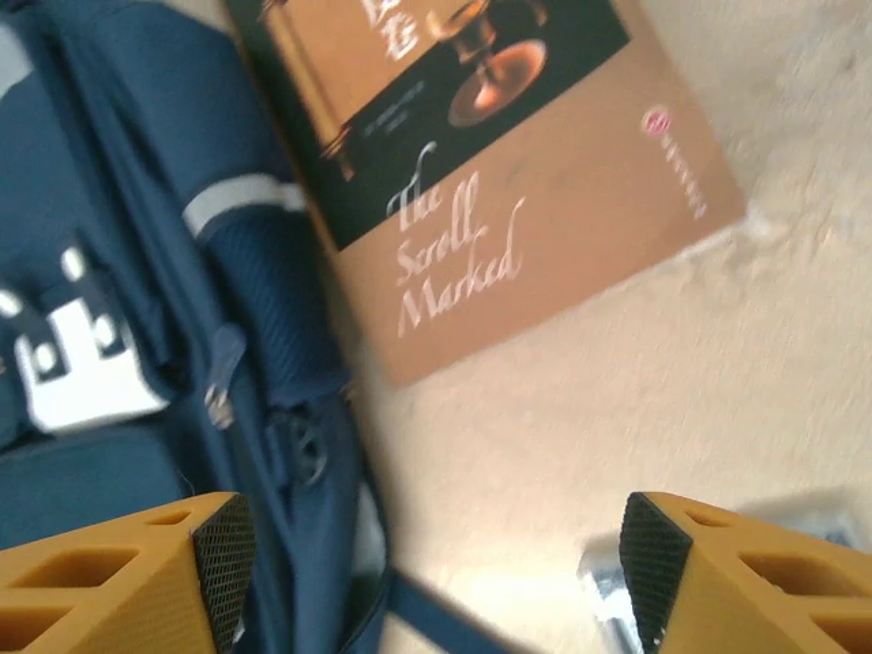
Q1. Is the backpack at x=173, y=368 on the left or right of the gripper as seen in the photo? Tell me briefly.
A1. Should be left.

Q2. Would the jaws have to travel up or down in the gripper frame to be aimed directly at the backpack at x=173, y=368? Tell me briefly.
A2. Move down.

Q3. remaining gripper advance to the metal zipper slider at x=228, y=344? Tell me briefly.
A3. 4.5 inches in the pointing direction.

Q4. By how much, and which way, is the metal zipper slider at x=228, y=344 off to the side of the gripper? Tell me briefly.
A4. Probably 3.3 inches left.

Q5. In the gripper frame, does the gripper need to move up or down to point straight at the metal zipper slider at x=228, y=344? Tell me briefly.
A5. It's down in the gripper's frame.

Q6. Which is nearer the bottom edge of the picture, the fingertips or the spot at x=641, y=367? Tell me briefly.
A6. The fingertips are closer to the bottom edge than the spot at x=641, y=367.

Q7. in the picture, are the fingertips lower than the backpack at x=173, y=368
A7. Yes.

